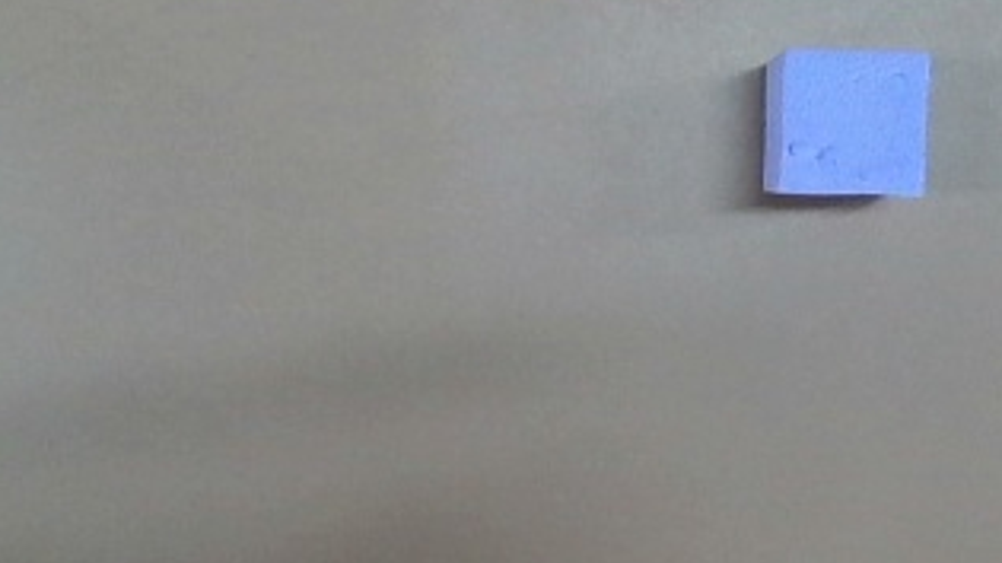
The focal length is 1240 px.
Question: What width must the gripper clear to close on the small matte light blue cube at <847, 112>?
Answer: Around 6.4 centimetres across.

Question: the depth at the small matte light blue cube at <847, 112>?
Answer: Around 50.8 centimetres.

